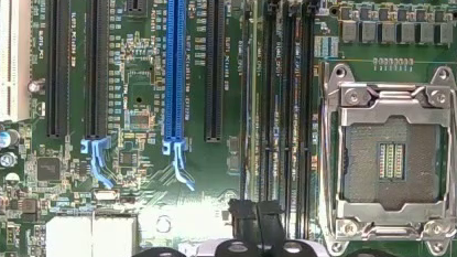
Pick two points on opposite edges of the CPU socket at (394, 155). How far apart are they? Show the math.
Physical span ≈ 8.3 cm
Opposite edges: (393, 239), (396, 84)
Apparent span = √((396 − 393)² + (239 − 84)²) = 155 px
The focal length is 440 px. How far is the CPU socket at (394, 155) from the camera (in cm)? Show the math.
Depth = focal length × physical span ÷ apparent span = 440 × 8.3 ÷ 155 = 23.6 cm
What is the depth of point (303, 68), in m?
0.23
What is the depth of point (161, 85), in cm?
23.0
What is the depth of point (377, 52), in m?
0.23
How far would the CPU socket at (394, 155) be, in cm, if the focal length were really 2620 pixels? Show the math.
Depth = focal length × physical span ÷ apparent span = 2620 × 8.3 ÷ 155 = 140.3 cm
